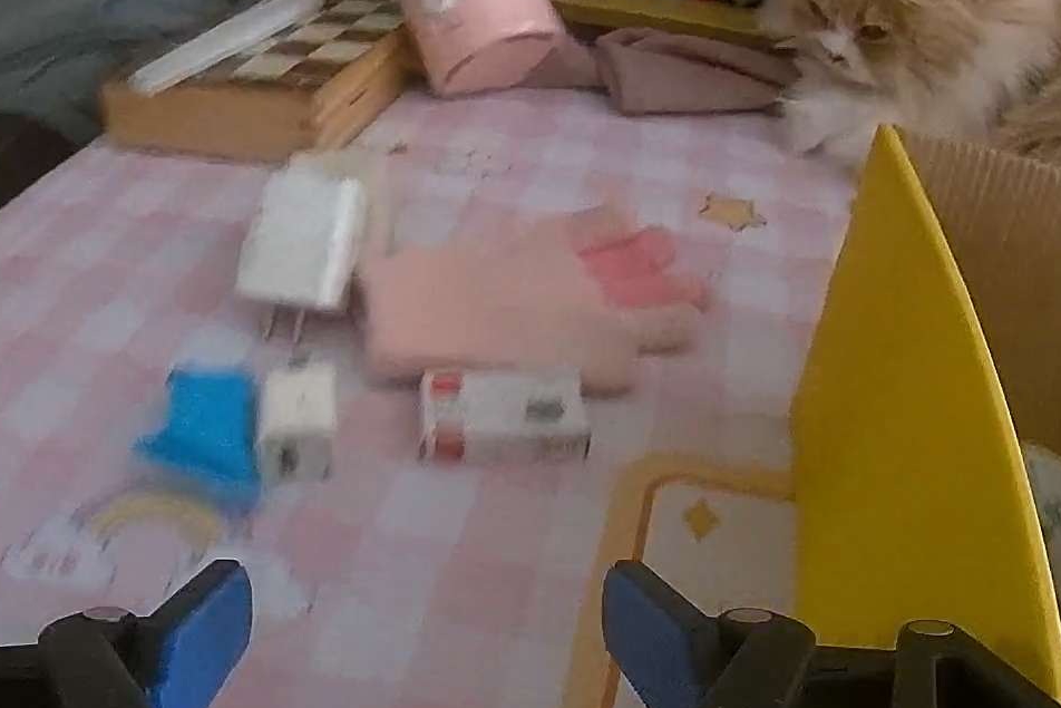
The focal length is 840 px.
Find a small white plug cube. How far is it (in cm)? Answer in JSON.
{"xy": [295, 422], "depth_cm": 26.0}
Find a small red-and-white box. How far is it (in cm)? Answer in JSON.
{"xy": [502, 416], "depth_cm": 27.5}
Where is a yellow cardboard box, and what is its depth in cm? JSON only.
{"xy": [928, 438], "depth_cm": 15.0}
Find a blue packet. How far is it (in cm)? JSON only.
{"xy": [204, 435], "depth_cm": 26.3}
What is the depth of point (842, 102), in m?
0.432
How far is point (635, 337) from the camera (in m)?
0.316
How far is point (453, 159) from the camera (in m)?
0.448
